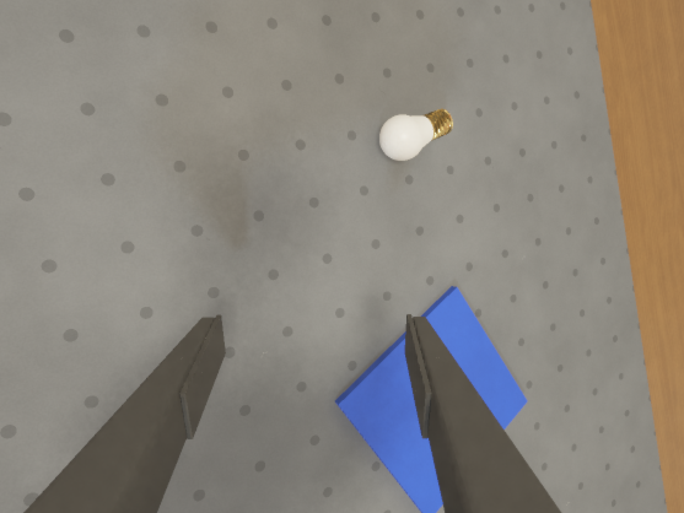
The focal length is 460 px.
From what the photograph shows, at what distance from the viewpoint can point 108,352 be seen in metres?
0.190

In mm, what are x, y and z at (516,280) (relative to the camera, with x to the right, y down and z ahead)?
(106, 14, 284)

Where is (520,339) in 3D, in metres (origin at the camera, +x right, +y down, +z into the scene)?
(0.110, 0.051, 0.287)

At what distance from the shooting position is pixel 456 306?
25.9 centimetres

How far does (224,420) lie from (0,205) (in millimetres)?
125

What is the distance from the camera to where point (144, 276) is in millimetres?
195

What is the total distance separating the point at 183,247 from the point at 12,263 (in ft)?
0.200

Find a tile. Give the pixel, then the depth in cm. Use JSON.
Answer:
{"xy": [393, 405], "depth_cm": 24.4}

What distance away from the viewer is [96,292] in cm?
18.7

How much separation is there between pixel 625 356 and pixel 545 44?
22.2cm

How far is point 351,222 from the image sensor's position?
23.5 centimetres

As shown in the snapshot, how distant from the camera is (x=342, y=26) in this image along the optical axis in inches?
8.95

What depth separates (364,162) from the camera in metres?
0.236

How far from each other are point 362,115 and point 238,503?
0.194 m

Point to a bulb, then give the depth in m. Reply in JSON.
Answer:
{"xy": [413, 133], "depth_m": 0.221}

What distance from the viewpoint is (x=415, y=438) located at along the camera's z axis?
25.1 cm
